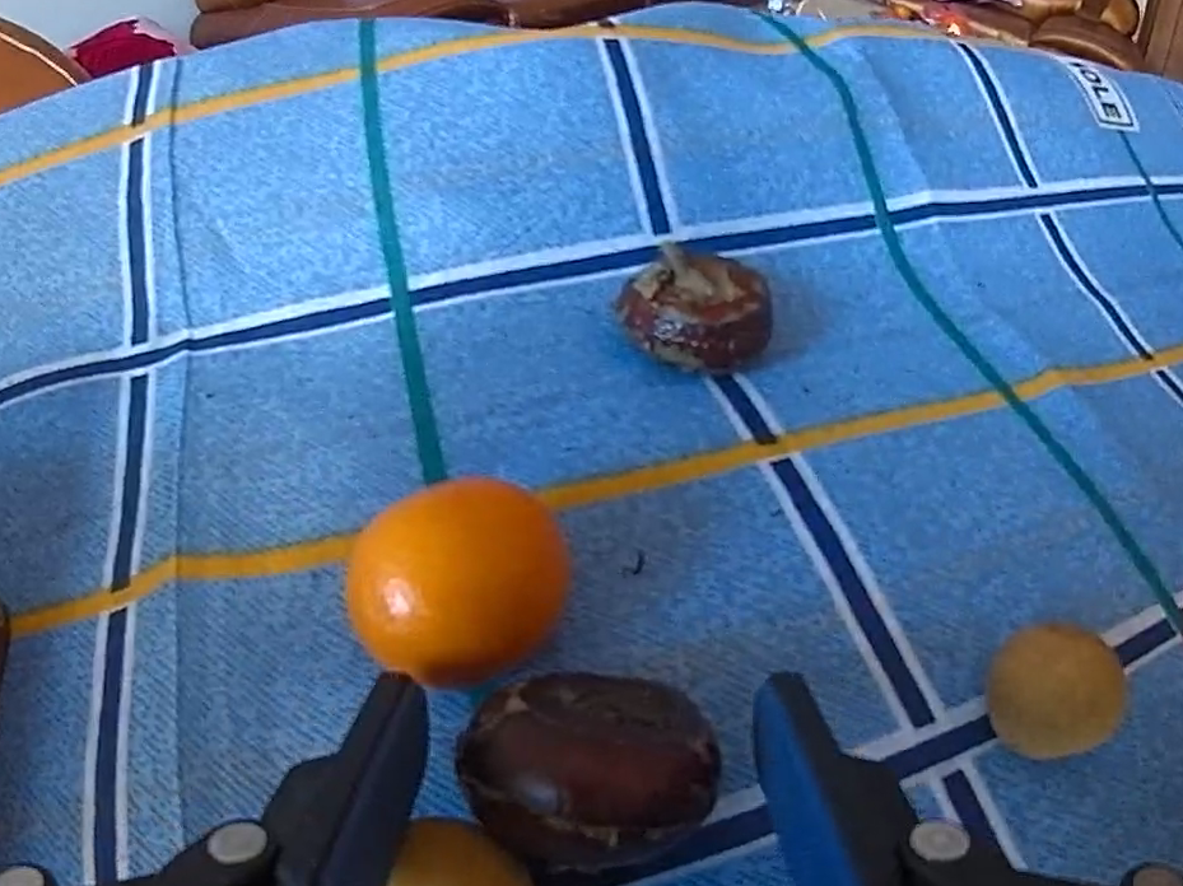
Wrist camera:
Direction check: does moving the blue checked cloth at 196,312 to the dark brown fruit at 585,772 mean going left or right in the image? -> Right
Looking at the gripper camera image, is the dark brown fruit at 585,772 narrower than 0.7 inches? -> No
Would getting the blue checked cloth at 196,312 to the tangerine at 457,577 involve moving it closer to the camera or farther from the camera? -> Closer
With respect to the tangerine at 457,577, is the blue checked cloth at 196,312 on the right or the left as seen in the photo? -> Left
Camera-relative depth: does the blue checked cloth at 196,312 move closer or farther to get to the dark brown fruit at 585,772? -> Closer
